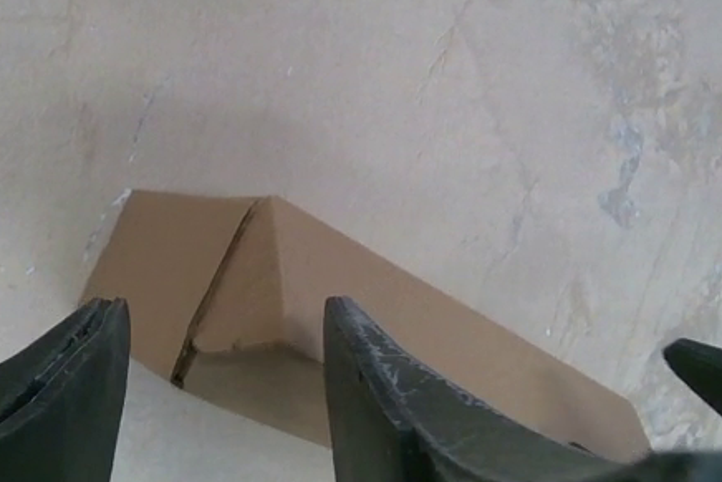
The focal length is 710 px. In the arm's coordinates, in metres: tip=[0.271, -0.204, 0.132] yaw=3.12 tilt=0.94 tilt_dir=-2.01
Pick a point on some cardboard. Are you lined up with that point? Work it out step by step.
Cardboard: pixel (227, 269)
Going straight down, the gripper lands at: (72, 262)
Error right in the picture ≈ 0.015 m
Error up in the picture ≈ 0.006 m
Picture right, in the arm's axes = (cos(yaw), sin(yaw)) = (cos(3.12), sin(3.12)) = (-1.000, 0.022)
Picture up, in the arm's axes = (-sin(yaw), cos(yaw)) = (-0.022, -1.000)
Move = error right · picture right + error up · picture up = 0.015 · (-1.000, 0.022) + 0.006 · (-0.022, -1.000) = (-0.015, -0.006) m
Goal = tip + move = (0.271, -0.204) + (-0.015, -0.006) = (0.256, -0.210) m
Distance to move = √((-0.015)² + (-0.006)²) = 0.016 m
Lined up (within 0.02 m)? 0.016 < 0.02, so yes
